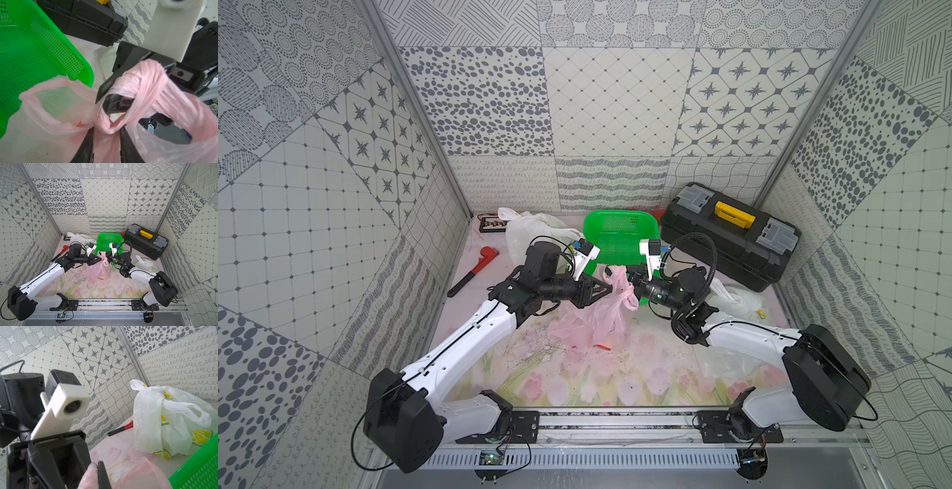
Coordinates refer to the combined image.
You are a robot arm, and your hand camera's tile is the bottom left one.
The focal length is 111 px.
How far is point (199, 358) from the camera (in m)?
0.419
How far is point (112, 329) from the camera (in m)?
0.667
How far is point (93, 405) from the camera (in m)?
0.684
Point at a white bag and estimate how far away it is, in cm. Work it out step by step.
Location: (149, 428)
Opposite edges: (163, 458), (183, 391)
Size in pixels = sqrt((183 - 163)^2 + (458 - 391)^2) = 70 px
True size ≈ 20.8 cm
Depth = focal length * true size / size in pixels = 111 * 20.8 / 70 = 33.0 cm
